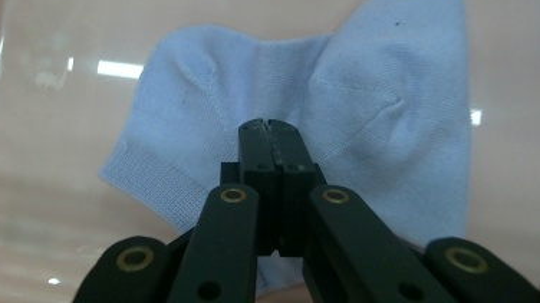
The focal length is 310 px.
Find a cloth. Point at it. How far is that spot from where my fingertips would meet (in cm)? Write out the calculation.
Where the fingertips would meet: pixel (265, 148), depth ~ 11.2 cm
Cloth: pixel (365, 84), depth ~ 10.9 cm
Forward = object depth - fingertip depth = 10.9 - 11.2 = -0.3 cm
Right of the fingertips ~ 3.5 cm
Down from the fingertips ~ -2.3 cm
Straight-line distance = sqrt(forward**2 + right**2 + down**2) = sqrt((-0.3)**2 + 3.5**2 + (-2.3)**2) = 4.2 cm
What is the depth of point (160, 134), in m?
0.130
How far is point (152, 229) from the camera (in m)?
0.143
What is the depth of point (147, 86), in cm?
12.9
